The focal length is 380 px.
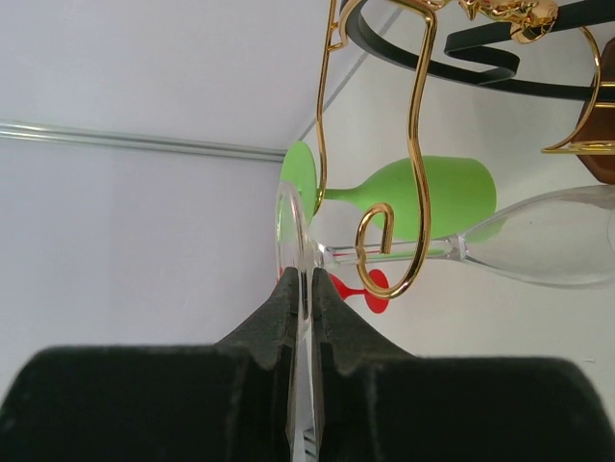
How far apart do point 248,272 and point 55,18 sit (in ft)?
2.08

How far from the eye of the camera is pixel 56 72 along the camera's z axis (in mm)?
689

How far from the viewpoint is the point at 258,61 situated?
0.71 m

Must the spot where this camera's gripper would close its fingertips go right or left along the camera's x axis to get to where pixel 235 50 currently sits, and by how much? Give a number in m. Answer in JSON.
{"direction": "left", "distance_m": 0.135}

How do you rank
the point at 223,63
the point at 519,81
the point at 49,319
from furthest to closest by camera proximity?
the point at 49,319
the point at 223,63
the point at 519,81

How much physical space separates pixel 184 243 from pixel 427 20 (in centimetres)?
86.4

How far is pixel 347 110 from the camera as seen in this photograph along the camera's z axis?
29.78 inches

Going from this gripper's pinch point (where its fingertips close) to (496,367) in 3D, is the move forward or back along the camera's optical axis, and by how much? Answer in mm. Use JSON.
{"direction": "back", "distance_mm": 116}

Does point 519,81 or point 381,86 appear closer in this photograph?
point 519,81

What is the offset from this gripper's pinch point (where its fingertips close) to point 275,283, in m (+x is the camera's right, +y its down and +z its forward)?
(-0.091, 0.121, 0.840)

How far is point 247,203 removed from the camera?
40.15 inches

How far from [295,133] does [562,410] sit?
3.272ft

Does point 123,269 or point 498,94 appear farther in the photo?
point 123,269

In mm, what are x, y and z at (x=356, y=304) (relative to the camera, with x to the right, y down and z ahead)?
(85, 138, 707)

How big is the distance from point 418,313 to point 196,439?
21.71 inches

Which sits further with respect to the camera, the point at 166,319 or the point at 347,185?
the point at 166,319

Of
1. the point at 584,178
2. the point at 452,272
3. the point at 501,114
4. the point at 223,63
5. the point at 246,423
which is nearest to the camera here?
the point at 246,423

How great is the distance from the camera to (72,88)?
734 millimetres

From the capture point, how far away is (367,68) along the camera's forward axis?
687mm

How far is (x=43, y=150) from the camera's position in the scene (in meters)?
0.85

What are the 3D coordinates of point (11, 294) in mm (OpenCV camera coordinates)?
(-612, 129, 759)

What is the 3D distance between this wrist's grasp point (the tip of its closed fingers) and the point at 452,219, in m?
0.20

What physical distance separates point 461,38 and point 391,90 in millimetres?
425

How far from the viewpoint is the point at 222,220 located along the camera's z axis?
3.213 ft

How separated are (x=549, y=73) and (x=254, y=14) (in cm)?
45.3

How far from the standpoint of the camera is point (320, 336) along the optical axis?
0.08 metres

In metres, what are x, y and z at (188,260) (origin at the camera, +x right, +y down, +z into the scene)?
(-0.298, 0.072, 0.919)
